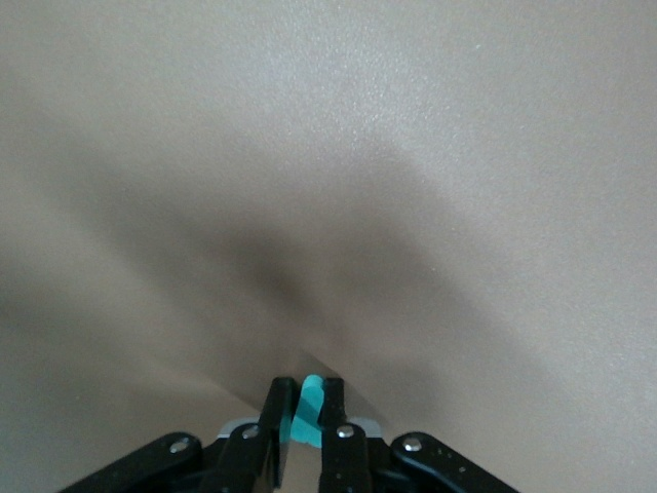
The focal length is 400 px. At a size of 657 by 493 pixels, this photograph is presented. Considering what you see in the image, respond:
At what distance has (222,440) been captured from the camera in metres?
0.123

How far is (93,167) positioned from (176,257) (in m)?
0.042

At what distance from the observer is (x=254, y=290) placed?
15.0 cm

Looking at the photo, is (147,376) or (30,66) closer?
(30,66)

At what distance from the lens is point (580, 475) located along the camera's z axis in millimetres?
165

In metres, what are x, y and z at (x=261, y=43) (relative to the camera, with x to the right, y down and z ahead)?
(-0.023, -0.069, 0.132)

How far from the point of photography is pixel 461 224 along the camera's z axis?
0.143 m

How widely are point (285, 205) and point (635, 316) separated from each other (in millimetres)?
139

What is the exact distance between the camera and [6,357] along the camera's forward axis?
0.157 m

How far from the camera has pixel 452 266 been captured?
0.481 ft

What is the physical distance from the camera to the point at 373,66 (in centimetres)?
13.2

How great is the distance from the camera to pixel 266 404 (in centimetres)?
13.9

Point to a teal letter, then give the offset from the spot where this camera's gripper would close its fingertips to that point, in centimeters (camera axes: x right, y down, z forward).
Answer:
[309,412], offset (0.2, -0.2, -1.7)

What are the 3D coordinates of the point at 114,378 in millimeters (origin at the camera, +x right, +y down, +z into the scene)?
(-87, 51, 158)

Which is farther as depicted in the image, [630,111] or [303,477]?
[303,477]

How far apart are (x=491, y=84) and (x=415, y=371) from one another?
0.108m

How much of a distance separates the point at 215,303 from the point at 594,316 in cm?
14.5

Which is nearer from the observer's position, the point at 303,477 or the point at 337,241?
the point at 337,241
